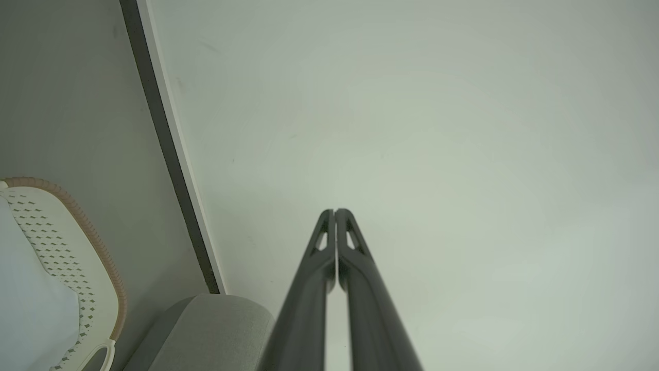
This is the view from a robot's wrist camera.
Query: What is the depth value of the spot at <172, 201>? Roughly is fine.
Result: Roughly 76 cm
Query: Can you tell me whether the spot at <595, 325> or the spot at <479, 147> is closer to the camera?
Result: The spot at <479, 147>
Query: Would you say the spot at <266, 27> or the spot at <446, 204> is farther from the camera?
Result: The spot at <446, 204>
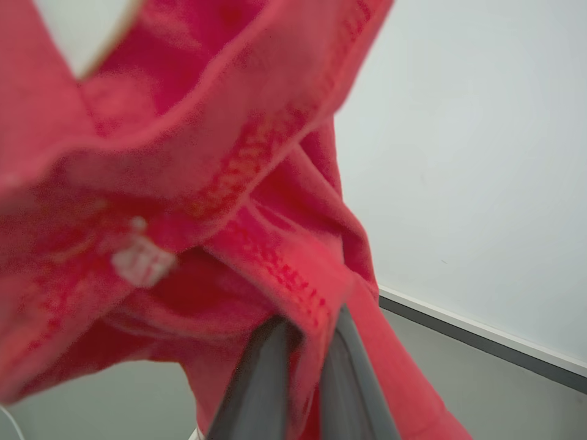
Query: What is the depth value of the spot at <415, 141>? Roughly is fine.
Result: Roughly 59 cm
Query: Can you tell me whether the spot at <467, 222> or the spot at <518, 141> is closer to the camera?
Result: The spot at <518, 141>
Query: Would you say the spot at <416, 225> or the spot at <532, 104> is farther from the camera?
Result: The spot at <416, 225>
